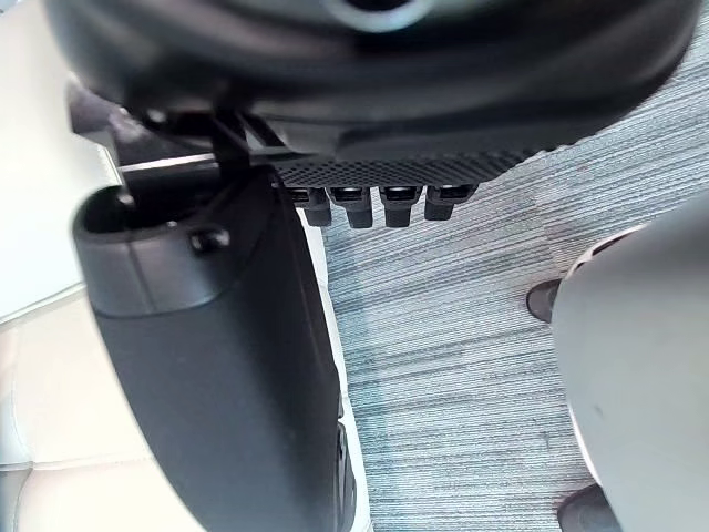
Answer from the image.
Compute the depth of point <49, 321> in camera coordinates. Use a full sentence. The camera sees point <49, 321> at a depth of 40.3 cm.
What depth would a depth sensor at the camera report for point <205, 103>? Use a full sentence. Point <205, 103> appears at a camera distance of 4.9 cm.
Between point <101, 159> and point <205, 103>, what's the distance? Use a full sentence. The direct distance between point <101, 159> and point <205, 103> works out to 34.1 cm.
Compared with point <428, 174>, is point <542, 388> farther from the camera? yes
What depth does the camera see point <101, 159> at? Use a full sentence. Judging by eye, point <101, 159> is 30.3 cm from the camera.
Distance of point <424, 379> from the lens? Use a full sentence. Point <424, 379> lies at roughly 61.6 cm from the camera.
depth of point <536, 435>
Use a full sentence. The camera sees point <536, 435> at a depth of 54.2 cm.
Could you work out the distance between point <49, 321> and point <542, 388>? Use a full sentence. The segment joining point <49, 321> and point <542, 388> has a length of 70.2 cm.
